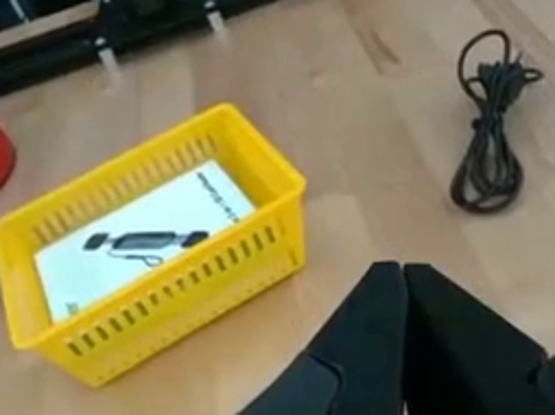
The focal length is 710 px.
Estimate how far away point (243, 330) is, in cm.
35.9
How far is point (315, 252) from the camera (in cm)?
39.0
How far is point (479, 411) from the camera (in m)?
0.07
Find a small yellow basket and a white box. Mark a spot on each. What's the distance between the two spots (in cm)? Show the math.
Small yellow basket: pixel (156, 311), depth ≈ 34.0 cm
White box: pixel (101, 256), depth ≈ 37.7 cm
Gap in the image plane ≈ 4.4 cm
Depth gap = 37.7 − 34.0 = 3.7 cm
Distance = √(gap in the image plane² + depth gap²) = √(4.4² + 3.7²) = 5.7 cm
